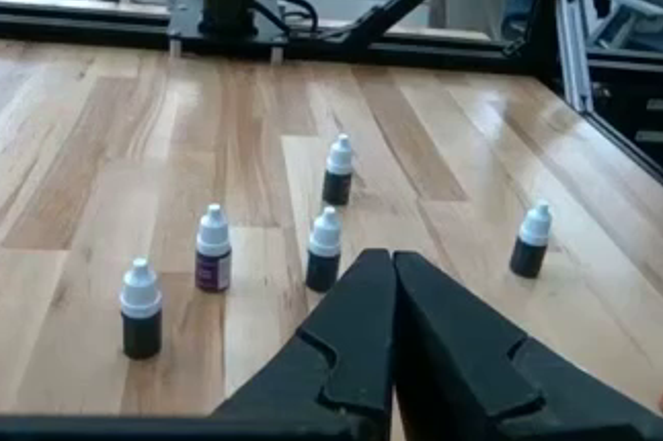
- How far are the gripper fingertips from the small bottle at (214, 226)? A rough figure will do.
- The small bottle at (214, 226) is located 25 cm from the end effector's fingertips.
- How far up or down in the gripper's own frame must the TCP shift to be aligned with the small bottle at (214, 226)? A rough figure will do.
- The gripper's vertical error to the small bottle at (214, 226), expressed in its own frame, is 9 cm down.
